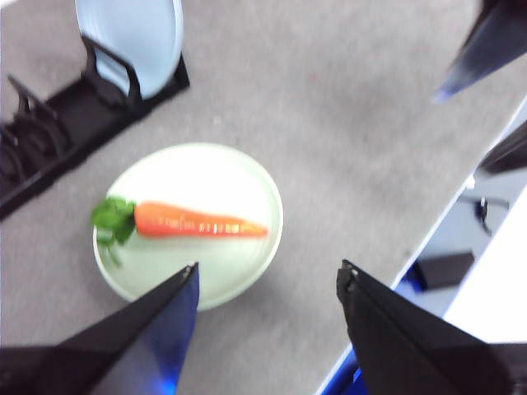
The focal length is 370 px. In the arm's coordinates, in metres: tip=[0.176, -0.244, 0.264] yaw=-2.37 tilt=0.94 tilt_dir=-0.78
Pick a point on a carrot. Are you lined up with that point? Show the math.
Carrot: at (116, 217)
Going straight down, the gripper lands at: (280, 388)
Error right in the image ≈ -0.164 m
Error up in the image ≈ 0.153 m
Image right, in the arm's axes = (cos(yaw), sin(yaw)) = (cos(-2.37), sin(-2.37)) = (-0.717, -0.697)
Image up, in the arm's axes = (-sin(yaw), cos(yaw)) = (0.697, -0.717)
Move = error right × image right + error up × image up = -0.164 × (-0.717, -0.697) + 0.153 × (0.697, -0.717) = (0.224, 0.005) m
Goal = tip + move = (0.176, -0.244) + (0.224, 0.005) = (0.400, -0.239) m
Length of the move = √(0.224² + 0.005²) = 0.224 m
Lined up (within 0.02 m)? 0.224 ≥ 0.02, so no
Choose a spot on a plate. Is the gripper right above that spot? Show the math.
Plate: at (206, 177)
Going straight down, the gripper lands at: (280, 388)
Error right in the image ≈ -0.084 m
Error up in the image ≈ 0.227 m
Image right, in the arm's axes = (cos(yaw), sin(yaw)) = (cos(-2.37), sin(-2.37)) = (-0.717, -0.697)
Image up, in the arm's axes = (-sin(yaw), cos(yaw)) = (0.697, -0.717)
Move = error right × image right + error up × image up = -0.084 × (-0.717, -0.697) + 0.227 × (0.697, -0.717) = (0.218, -0.104) m
Goal = tip + move = (0.176, -0.244) + (0.218, -0.104) = (0.394, -0.348) m
Length of the move = √(0.218² + (-0.104)²) = 0.242 m
Lined up (within 0.02 m)? 0.242 ≥ 0.02, so no
